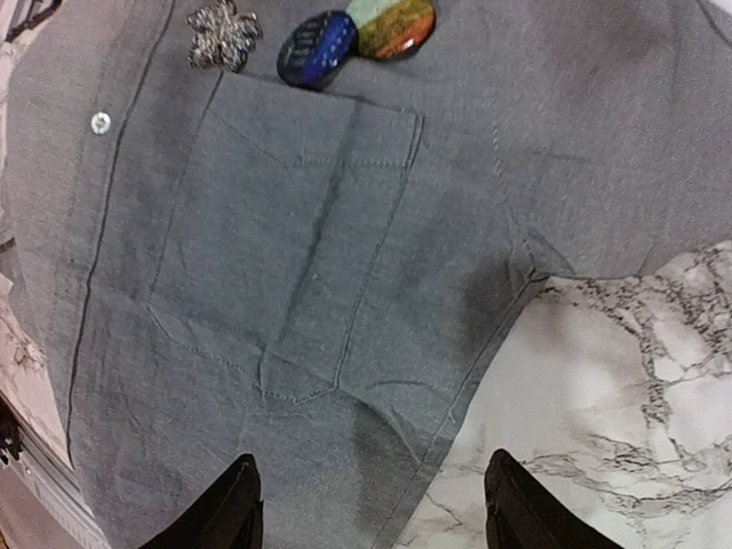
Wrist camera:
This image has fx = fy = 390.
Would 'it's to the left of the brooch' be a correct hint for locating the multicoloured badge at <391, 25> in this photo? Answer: no
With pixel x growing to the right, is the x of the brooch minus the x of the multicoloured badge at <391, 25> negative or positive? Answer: negative
